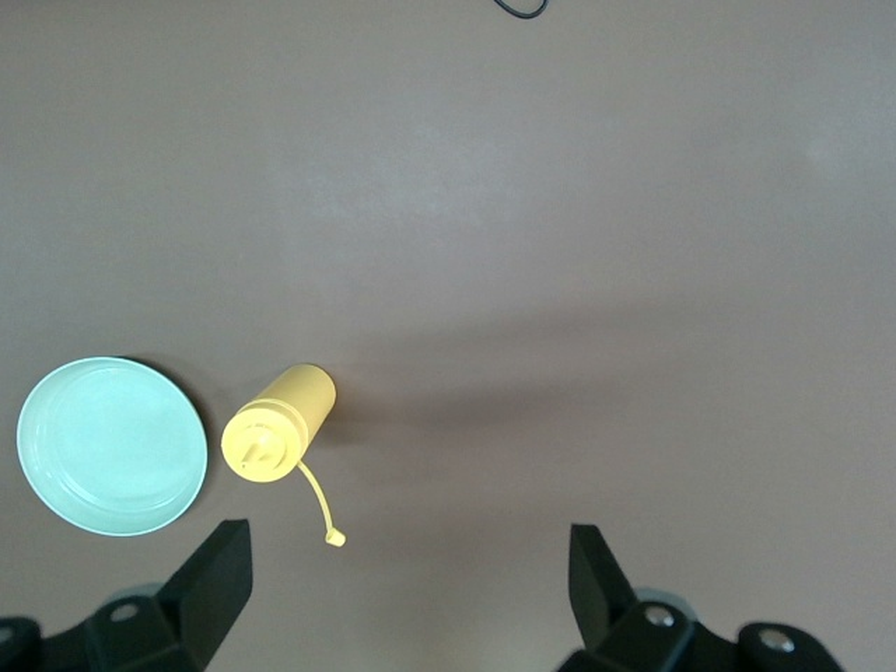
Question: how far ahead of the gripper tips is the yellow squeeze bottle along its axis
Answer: 25.2 cm

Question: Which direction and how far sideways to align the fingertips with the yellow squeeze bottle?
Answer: left by 13.0 cm

